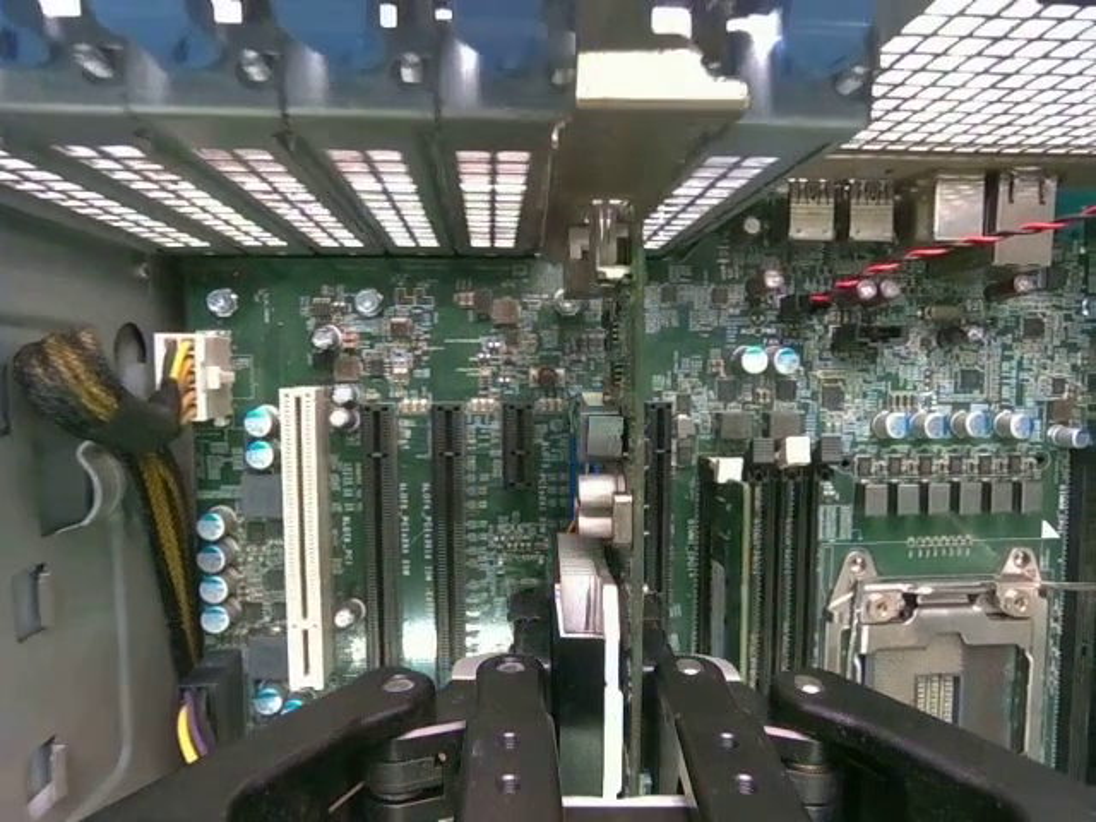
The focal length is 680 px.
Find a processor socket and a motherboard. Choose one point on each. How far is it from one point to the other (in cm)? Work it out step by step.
Processor socket: at (953, 646), depth ≈ 21.6 cm
Motherboard: at (858, 452), depth ≈ 21.2 cm
Offset in the image plane ≈ 7.1 cm
Depth offset = 21.6 − 21.2 = 0.4 cm
Total distance = √(offset in the image plane² + depth offset²) = √(7.1² + 0.4²) = 7.1 cm
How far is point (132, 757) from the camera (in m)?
0.17
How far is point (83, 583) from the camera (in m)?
0.16
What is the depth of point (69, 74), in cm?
8.7
